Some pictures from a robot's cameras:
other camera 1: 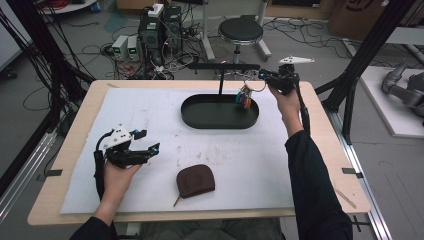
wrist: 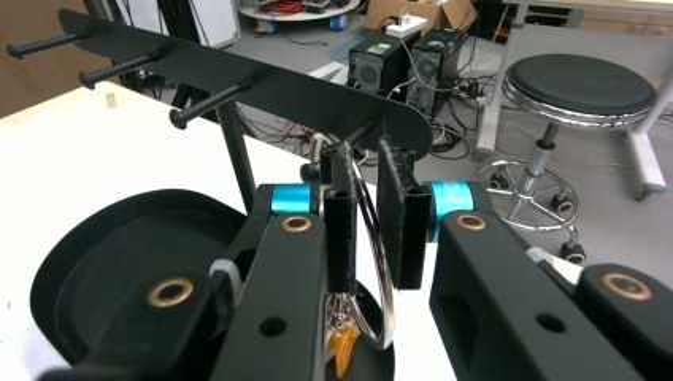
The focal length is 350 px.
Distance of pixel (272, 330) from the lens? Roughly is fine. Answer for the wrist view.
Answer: About 2 in.
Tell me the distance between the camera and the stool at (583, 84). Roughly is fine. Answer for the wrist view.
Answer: About 30 in.
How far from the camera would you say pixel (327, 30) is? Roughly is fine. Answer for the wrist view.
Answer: About 102 in.
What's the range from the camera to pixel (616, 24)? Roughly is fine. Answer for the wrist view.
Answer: About 59 in.
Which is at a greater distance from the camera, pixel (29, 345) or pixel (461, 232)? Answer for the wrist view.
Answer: Pixel (29, 345).
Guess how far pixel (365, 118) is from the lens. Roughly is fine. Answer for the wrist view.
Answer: About 6 in.
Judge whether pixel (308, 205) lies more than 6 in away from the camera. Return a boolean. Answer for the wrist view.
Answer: False
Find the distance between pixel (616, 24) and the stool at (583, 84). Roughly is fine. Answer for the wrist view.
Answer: About 43 in.
